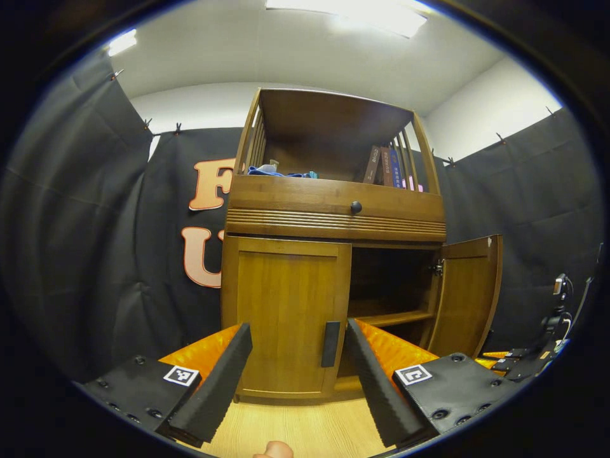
Q1. In this image, which is closer: pixel x=300, y=140 or the shoe cabinet located at x=331, y=216?
A1. The shoe cabinet located at x=331, y=216.

Q2. Quick one: depth of the drawer knob located at x=355, y=207?
A2. Approximately 17.0 inches.

Q3. Distance of pixel x=366, y=377 from camera < 2 inches?
A3. No.

Q4. Work out how far the drawer knob located at x=355, y=207 is from pixel x=300, y=140.
A4. Approximately 24.3 inches.

Q5. depth of pixel x=431, y=105
A5. Approximately 68.4 inches.

Q6. What's the range from the camera to pixel x=373, y=270?
A6. Approximately 30.2 inches.

